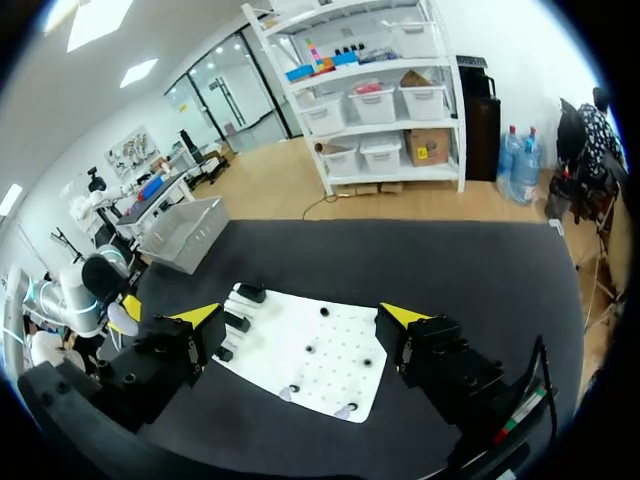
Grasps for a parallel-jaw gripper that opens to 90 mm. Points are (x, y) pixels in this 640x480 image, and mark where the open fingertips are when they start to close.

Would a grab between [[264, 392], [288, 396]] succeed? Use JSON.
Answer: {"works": false, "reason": "finger_hits_object"}

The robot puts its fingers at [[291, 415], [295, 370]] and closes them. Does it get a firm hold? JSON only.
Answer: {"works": true}

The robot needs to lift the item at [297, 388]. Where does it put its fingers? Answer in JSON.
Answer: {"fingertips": [[277, 390], [309, 395]]}

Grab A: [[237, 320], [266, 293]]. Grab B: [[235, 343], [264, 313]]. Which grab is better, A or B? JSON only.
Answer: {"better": "B", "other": "misses"}

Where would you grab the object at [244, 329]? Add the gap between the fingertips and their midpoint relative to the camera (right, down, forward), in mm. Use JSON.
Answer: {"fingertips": [[243, 343], [256, 314]], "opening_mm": 54, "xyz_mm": [-93, 153, 306]}

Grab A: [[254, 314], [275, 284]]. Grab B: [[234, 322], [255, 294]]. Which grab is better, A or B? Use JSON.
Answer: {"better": "A", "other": "finger_hits_object"}

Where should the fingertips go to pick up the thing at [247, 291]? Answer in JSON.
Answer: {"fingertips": [[248, 306], [260, 285]]}

